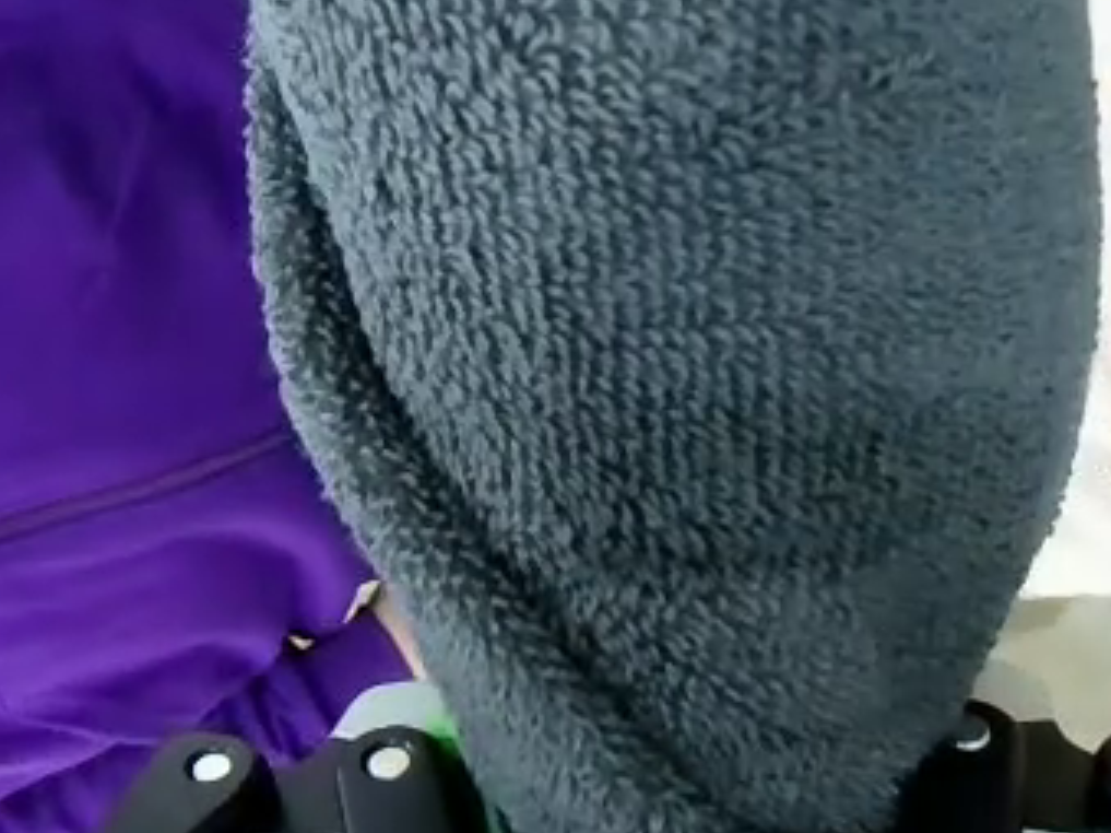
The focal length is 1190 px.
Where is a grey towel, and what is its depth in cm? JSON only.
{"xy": [676, 191], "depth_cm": 7.6}
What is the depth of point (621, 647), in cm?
8.9
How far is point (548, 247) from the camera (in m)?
0.077
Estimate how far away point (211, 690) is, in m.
0.518
